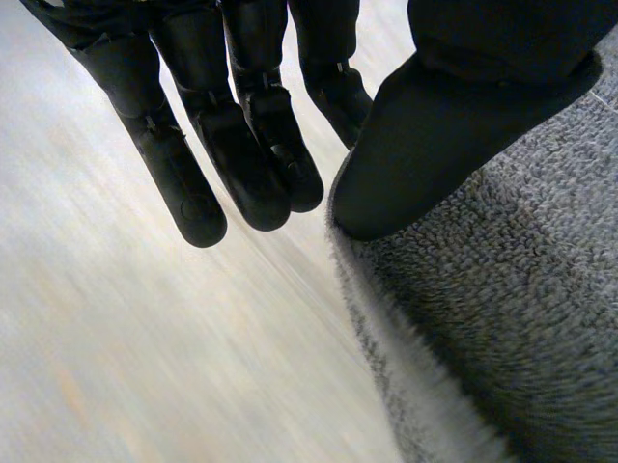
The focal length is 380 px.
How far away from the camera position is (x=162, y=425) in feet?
1.664

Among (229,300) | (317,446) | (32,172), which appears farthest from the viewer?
(32,172)

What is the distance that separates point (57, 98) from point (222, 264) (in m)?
0.510

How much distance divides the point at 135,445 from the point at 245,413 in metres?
0.149

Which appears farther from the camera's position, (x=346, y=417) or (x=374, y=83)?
(x=374, y=83)

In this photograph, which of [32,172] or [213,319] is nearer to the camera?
[213,319]

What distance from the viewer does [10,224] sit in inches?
25.14

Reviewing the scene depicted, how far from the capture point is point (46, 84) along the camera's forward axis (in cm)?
77.1

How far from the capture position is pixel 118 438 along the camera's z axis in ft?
1.644

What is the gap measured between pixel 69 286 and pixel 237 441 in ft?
1.162

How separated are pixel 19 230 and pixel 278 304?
46.0 centimetres

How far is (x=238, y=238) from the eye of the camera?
0.630 metres

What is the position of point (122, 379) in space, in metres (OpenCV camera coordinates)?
(-0.266, 0.206, 0.533)

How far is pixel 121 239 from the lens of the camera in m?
0.628

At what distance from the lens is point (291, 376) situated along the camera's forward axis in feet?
1.756

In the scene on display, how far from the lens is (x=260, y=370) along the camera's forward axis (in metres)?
0.539

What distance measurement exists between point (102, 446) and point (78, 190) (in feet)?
1.382

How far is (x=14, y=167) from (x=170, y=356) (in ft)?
1.555

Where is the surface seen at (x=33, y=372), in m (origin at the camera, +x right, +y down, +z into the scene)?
(-0.395, 0.198, 0.537)

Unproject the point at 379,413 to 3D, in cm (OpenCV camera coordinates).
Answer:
(9.6, 24.4, 51.5)

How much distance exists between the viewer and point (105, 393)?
0.526m

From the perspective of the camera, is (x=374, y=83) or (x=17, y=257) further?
(x=374, y=83)

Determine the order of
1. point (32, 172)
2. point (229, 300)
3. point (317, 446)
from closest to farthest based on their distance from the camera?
point (317, 446), point (229, 300), point (32, 172)
